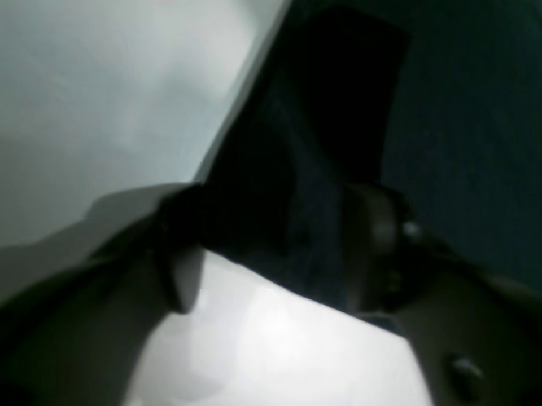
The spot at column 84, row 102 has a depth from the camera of 93 mm.
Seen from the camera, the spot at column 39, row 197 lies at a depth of 90 mm.
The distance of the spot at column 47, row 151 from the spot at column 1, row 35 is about 32 mm.
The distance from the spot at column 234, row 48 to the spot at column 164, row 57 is 25 mm.
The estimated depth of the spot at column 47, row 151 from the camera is 90 mm.
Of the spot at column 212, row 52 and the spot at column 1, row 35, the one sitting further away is the spot at column 212, row 52.
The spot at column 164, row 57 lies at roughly 101 mm from the camera.
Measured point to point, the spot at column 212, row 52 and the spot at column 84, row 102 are 44 mm apart.
